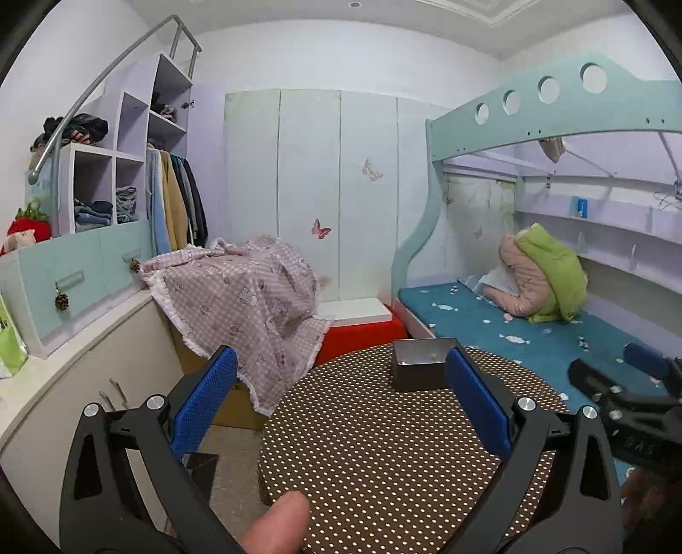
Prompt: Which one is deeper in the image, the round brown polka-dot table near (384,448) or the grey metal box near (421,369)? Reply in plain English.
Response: The grey metal box is deeper.

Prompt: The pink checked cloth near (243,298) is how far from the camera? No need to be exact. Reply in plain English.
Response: Looks like 36 inches.

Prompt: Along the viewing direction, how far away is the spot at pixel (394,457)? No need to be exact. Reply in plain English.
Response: It's roughly 12 inches from the lens.

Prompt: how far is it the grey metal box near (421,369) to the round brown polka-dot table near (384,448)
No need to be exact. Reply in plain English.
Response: Roughly 7 inches.

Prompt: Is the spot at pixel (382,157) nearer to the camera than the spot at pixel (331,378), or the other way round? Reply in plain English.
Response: Pretty sure it's the spot at pixel (331,378).

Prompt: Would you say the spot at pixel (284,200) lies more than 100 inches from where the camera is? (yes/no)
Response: no

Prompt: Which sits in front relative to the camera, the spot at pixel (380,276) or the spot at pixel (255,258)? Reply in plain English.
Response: That's the spot at pixel (255,258).

